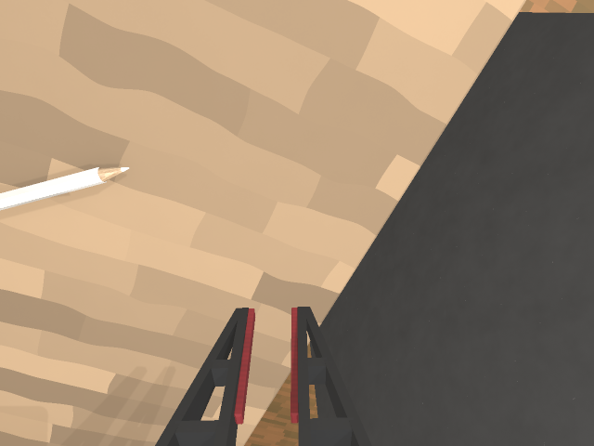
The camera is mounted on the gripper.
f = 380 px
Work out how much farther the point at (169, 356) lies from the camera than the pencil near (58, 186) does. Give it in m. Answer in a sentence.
The depth offset of the point at (169, 356) relative to the pencil near (58, 186) is 0.075m.

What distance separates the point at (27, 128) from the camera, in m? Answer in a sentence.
In camera coordinates, the point at (27, 128) has a depth of 0.189m.

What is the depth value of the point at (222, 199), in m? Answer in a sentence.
From where the picture was taken, the point at (222, 199) is about 0.213m away.

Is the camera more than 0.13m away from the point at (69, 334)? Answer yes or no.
Yes.

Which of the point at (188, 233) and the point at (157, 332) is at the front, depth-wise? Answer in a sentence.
Comparing the point at (188, 233) and the point at (157, 332), the smaller distance from the camera belongs to the point at (188, 233).

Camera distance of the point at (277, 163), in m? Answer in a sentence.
Relative to the camera, the point at (277, 163) sits at a depth of 0.205m.

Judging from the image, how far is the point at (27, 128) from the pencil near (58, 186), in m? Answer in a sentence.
Between the point at (27, 128) and the pencil near (58, 186), the distance is 0.031m.

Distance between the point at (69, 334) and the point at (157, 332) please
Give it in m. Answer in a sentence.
The vector from the point at (69, 334) to the point at (157, 332) has a length of 0.058m.

